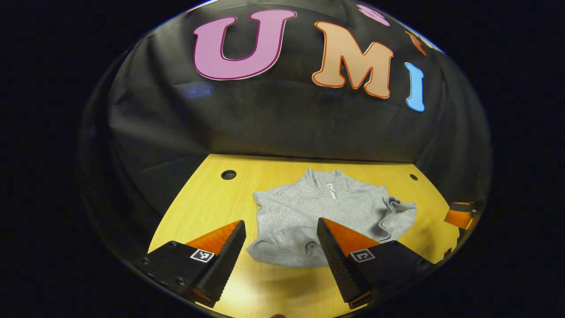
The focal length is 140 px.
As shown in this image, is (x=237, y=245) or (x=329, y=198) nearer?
(x=237, y=245)

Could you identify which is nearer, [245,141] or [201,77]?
[201,77]

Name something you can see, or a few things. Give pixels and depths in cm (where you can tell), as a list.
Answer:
- wooden table [207,202]: 35.9 cm
- grey pullover [300,211]

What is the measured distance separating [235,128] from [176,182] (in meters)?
0.415

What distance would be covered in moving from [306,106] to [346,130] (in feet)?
0.554

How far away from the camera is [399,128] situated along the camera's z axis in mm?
397

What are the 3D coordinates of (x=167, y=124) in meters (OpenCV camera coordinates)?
(-0.461, -0.168, 0.405)

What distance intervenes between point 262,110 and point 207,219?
403mm

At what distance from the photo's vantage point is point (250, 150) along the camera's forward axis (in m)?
0.529

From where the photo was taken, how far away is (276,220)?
27.8 centimetres

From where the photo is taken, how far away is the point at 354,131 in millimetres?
449

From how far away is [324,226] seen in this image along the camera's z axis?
0.418 feet

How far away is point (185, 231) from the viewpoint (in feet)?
0.865

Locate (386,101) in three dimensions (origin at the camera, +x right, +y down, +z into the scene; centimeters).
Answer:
(36.5, -23.8, 34.9)

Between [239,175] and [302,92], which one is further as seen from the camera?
[239,175]

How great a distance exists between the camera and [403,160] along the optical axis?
0.521 metres

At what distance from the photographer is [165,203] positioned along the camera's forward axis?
1.674 feet

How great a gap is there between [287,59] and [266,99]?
6.20 inches
